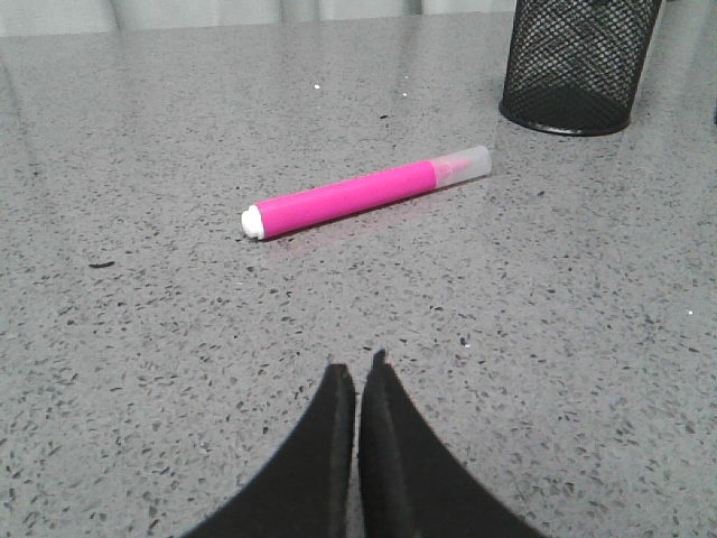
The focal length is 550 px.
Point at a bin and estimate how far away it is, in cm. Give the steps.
Pixel: (578, 62)
Opposite edges: (509, 51), (641, 72)
Apparent span = √((641 - 509)² + (72 - 51)²) = 134 px
True span ≈ 7.5 cm
Depth = focal length · true span / apparent span = 550 · 7.5 / 134 = 30.8 cm
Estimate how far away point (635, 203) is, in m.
0.265
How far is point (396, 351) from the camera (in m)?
0.185
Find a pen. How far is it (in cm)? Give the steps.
Pixel: (366, 192)
Opposite edges: (362, 176), (371, 210)
Apparent span = √((371 - 362)² + (210 - 176)²) = 35 px
True span ≈ 1.6 cm
Depth = focal length · true span / apparent span = 550 · 1.6 / 35 = 25.1 cm
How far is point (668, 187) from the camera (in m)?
0.278
